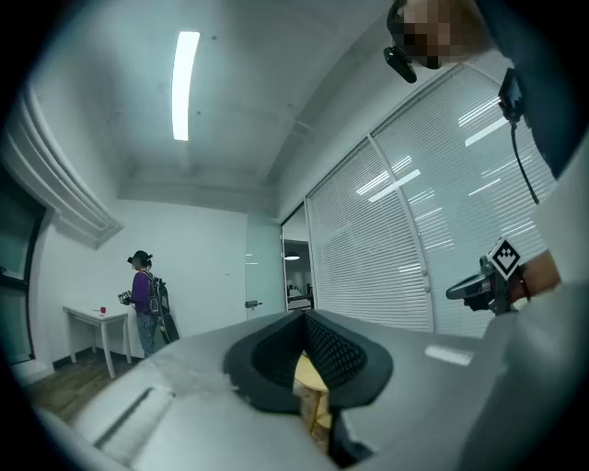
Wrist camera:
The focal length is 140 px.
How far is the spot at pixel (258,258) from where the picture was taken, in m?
Approx. 1.824 metres
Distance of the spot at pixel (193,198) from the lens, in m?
Approx. 2.057 metres
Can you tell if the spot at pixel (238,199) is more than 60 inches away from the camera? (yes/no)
Yes
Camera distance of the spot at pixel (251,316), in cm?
Approx. 144.0 centimetres
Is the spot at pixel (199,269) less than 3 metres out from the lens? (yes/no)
Yes
